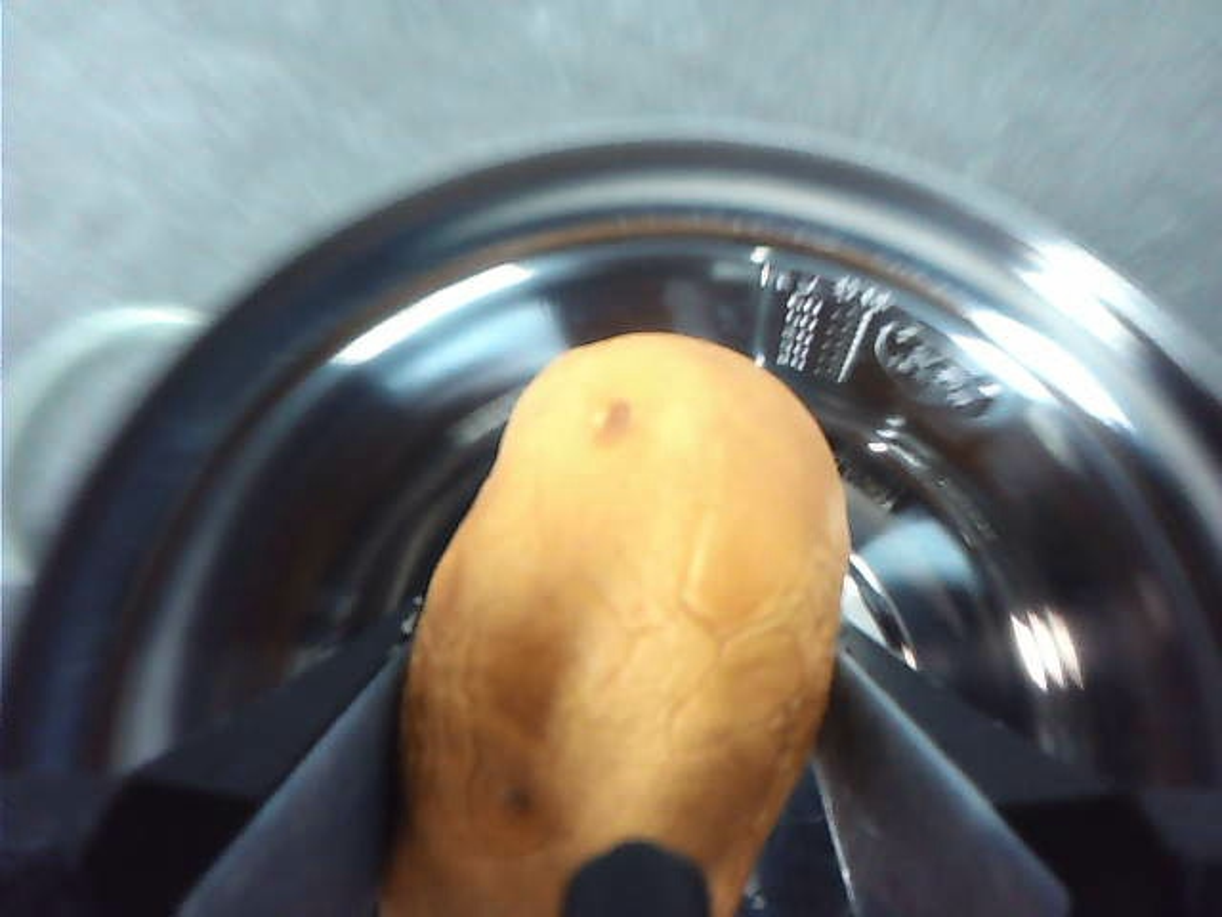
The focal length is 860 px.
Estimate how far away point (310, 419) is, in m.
0.189
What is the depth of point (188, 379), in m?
0.175
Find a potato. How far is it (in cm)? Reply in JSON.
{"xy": [627, 619], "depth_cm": 8.6}
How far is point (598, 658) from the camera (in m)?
0.085
